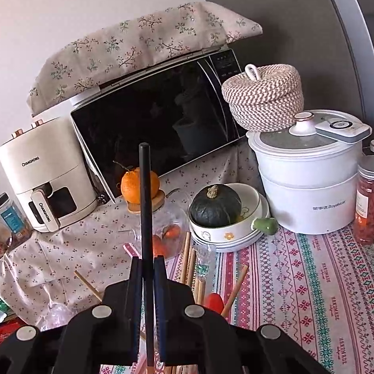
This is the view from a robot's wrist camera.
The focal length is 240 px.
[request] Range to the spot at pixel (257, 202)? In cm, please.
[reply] 46.1cm
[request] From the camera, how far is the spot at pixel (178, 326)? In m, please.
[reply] 0.071m
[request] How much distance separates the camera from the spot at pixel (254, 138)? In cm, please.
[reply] 45.4cm
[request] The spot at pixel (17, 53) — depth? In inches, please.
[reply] 24.4in
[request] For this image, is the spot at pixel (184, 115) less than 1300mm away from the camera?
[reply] yes
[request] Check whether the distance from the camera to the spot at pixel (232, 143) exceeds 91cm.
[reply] no
